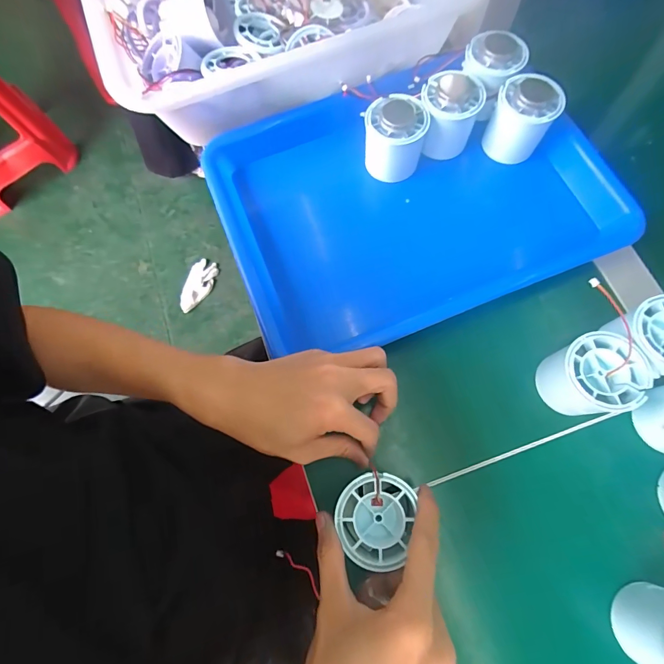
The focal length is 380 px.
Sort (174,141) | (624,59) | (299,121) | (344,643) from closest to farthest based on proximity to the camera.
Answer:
(344,643), (299,121), (624,59), (174,141)

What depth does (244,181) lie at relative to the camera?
0.395 meters

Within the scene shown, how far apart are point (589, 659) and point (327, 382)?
11.20 inches

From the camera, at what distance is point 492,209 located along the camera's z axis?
0.434 meters

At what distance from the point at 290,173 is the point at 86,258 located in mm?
1065

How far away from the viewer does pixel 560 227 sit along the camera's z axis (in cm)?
41.0

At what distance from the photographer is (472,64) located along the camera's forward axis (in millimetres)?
343

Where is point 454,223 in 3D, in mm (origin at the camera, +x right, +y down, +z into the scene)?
(150, -133, 460)

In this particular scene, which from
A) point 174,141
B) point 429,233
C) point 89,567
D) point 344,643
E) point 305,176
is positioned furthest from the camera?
point 174,141

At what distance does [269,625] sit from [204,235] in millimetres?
1097

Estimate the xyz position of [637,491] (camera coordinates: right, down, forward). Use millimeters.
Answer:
(246, 129, 302)

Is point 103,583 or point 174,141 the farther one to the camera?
point 174,141

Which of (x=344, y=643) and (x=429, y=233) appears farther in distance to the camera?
(x=429, y=233)

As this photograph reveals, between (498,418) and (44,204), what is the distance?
1495mm

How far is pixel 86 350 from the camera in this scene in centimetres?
28.1

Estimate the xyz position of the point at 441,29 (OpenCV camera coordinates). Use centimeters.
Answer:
(10.0, -27.5, 34.2)

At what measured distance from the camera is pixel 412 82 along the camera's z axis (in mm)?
374

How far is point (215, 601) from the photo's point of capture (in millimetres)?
309

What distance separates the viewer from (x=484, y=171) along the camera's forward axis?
15.84 inches

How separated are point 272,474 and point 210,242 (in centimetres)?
92.6

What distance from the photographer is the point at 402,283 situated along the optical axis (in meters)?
0.519

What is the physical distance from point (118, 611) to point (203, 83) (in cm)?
38.5
